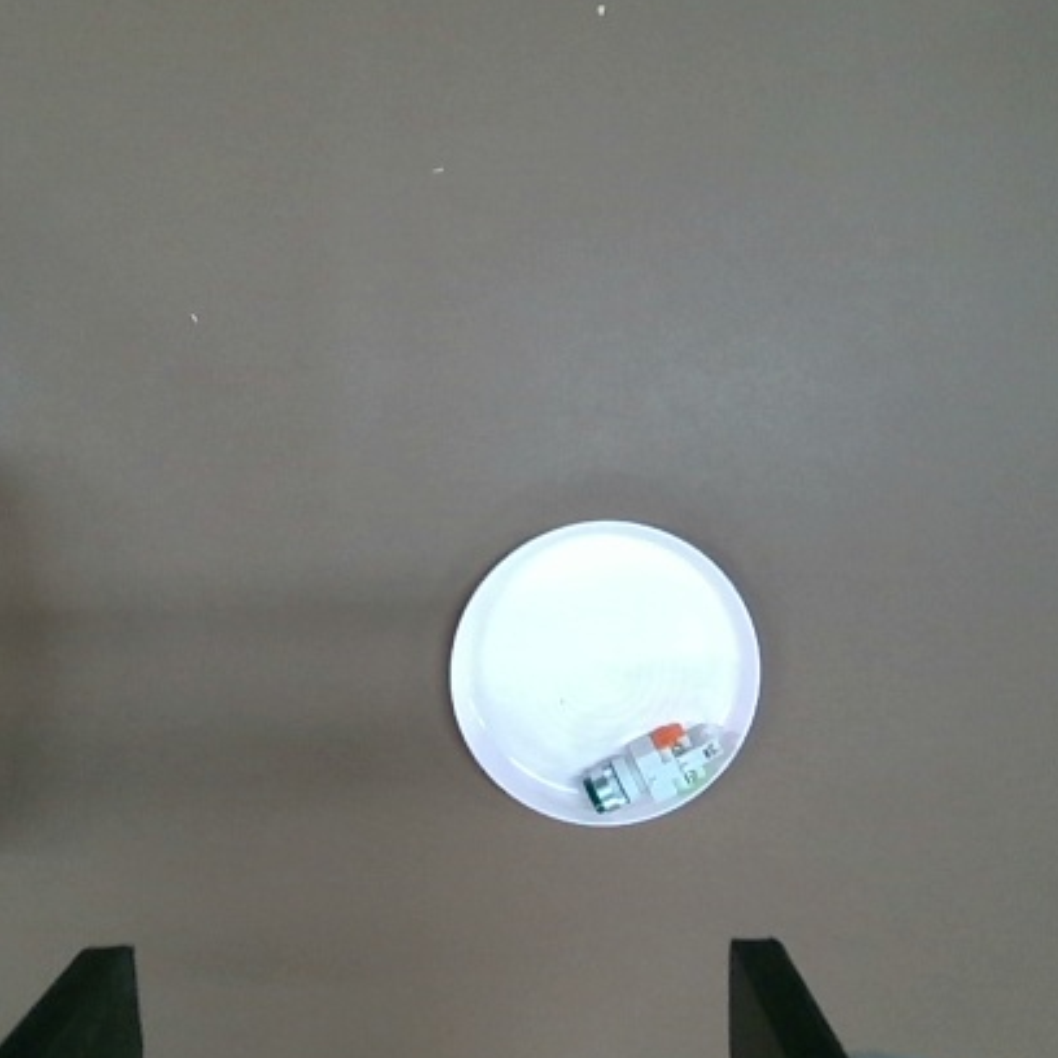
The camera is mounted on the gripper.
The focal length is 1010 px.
Tell me if the plate at 608,631 would slide into a 0.1 m opening without touching the sides. (Y/N)
N
Along the viewing direction, how far away is the plate at 608,631 in m?
0.609 m
